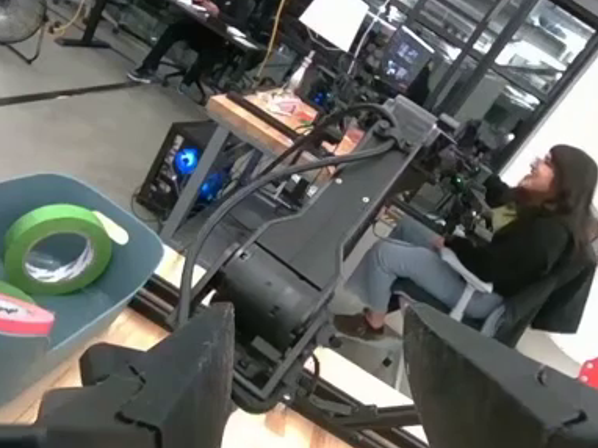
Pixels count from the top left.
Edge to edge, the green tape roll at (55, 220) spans 11.5cm.
